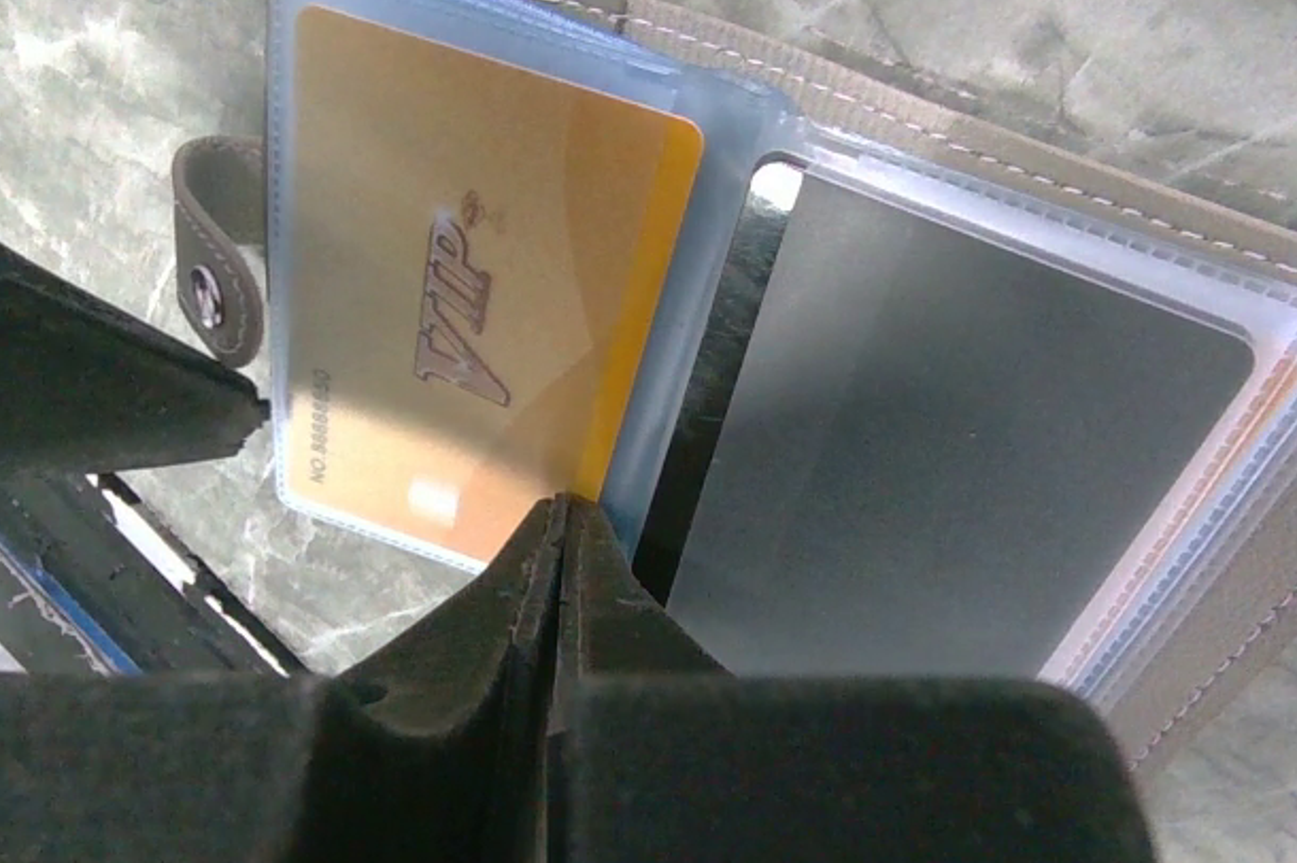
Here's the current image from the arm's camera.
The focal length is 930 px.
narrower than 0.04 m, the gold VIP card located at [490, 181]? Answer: No
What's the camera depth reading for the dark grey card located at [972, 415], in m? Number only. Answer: 0.107
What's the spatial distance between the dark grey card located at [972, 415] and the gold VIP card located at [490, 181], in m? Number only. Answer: 0.068
